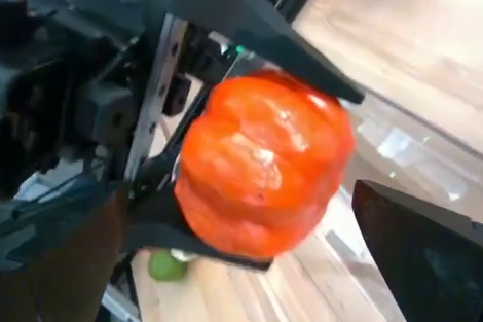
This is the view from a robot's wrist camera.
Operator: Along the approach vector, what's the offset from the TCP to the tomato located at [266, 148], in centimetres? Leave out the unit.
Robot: 0.9
